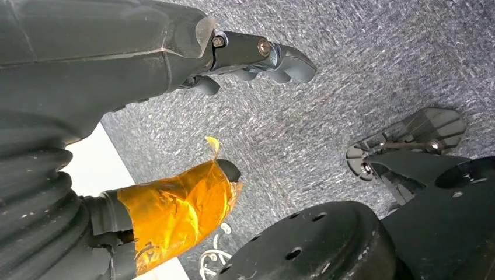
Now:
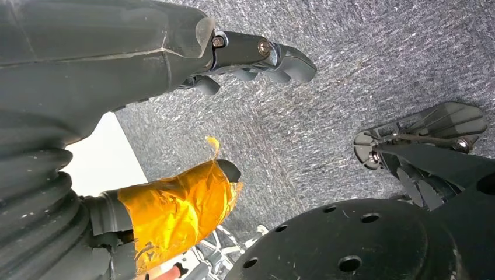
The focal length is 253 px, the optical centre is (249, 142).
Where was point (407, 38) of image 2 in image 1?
[378, 55]
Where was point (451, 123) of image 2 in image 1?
[433, 127]
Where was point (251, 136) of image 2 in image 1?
[249, 161]
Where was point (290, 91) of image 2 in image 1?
[280, 114]
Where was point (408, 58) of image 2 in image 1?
[383, 72]
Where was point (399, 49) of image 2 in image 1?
[373, 65]
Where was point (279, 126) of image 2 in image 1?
[274, 149]
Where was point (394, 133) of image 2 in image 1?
[381, 143]
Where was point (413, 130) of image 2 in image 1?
[399, 138]
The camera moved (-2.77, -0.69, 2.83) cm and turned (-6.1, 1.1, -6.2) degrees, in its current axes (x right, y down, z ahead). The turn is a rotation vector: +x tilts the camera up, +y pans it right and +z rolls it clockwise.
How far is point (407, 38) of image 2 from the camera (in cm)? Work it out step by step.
Same point in image 1: (378, 55)
Lens distortion: small
Corrected for the turn = (378, 55) rotated by (6.1, -1.1, 6.2) degrees = (387, 40)
Shift in x = 387 − 407 = -20 px
Pixels from centre = 387 − 249 = 138 px
Depth = (focal length × move right − pixels from centre × move ahead) / shift = (253 × (-2.77) − 138 × 2.83) / (-20) = (-700.81 − 390.54) / (-20) = -1091.35 / (-20) = 54.6 cm
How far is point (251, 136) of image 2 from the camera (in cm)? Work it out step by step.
Same point in image 1: (249, 161)
Lens distortion: small
Corrected for the turn = (249, 161) rotated by (6.1, -1.1, 6.2) degrees = (244, 134)
Shift in x = 244 − 251 = -7 px, too small to triangulate
Depth ≈ 93.4 cm
